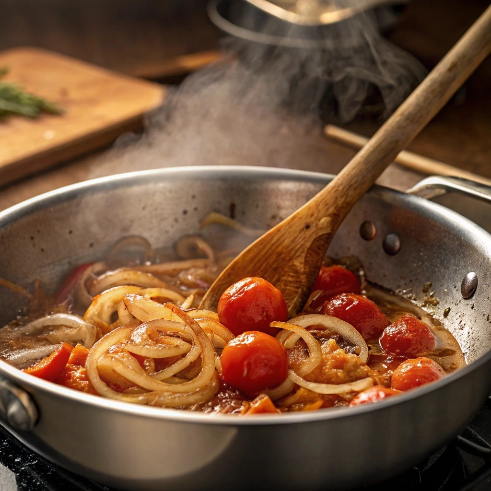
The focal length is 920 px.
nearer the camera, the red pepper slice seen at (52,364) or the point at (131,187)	the red pepper slice seen at (52,364)
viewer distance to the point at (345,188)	45 centimeters
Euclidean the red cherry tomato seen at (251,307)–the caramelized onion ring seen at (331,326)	4 centimeters
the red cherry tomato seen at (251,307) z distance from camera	41 centimeters
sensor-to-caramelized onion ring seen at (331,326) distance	41 centimeters
